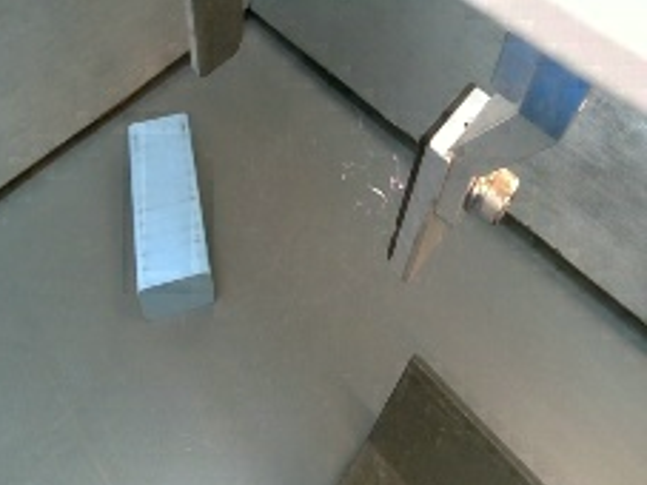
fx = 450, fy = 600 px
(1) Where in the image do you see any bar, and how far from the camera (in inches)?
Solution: column 169, row 209, 10.4 inches
